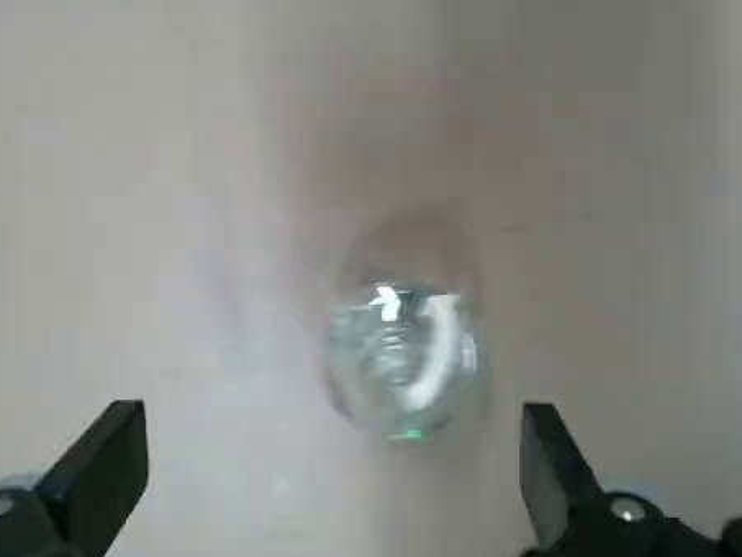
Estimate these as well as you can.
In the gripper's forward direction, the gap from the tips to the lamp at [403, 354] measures 7.2 in.
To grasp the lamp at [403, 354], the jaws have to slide right.
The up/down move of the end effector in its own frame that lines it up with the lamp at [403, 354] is 2.1 in down.
